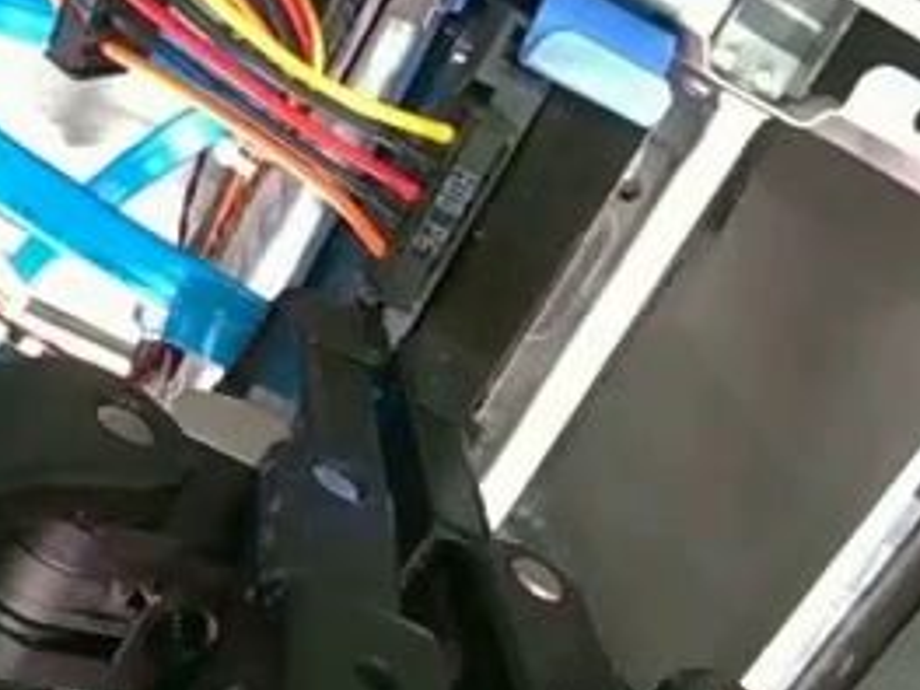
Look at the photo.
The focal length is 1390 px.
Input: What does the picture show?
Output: A dark gripper is reaching into the inside of an electronic device with colourful wires, blue cables and metal frames.
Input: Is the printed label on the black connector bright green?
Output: No, its lettering is white or pale grey.
Input: Distance of the item located at <599, 33> from the lens in millimetres? Reply in plain English.
Output: The camera is 155 mm from the item located at <599, 33>.
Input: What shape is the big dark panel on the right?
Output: It looks roughly rectangular.
Input: Please work out how wide the item located at <599, 33> is. Answer in millimetres. Reply in plain English.
Output: About 17 mm.
Input: What's the z-distance of the item located at <564, 239> from the camera in millimetres? Reply in plain English.
Output: 168 mm, roughly.
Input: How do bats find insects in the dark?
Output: Many bats use echolocation, listening for echoes of their own calls.
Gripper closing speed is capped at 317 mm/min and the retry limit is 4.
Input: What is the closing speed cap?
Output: 317 mm/min
